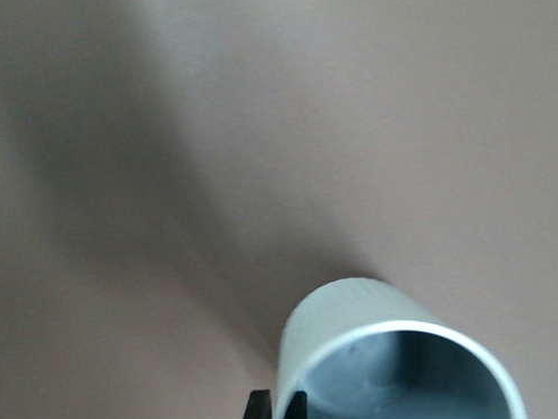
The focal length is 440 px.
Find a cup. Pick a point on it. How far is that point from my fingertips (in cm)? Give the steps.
Where the fingertips would meet: at (279, 413), depth ≈ 16.4 cm
Cup: at (391, 379), depth ≈ 21.9 cm
Ahead = object depth - fingertip depth = 21.9 - 16.4 = 5.5 cm
Right of the fingertips ≈ 5.3 cm
Down from the fingertips ≈ 0.3 cm
Distance = sqrt(ahead^2 + right^2 + down^2) = sqrt(5.5^2 + 5.3^2 + 0.3^2) = 7.6 cm
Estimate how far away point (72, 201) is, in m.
0.241
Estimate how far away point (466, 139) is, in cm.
23.9
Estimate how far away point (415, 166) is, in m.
0.239
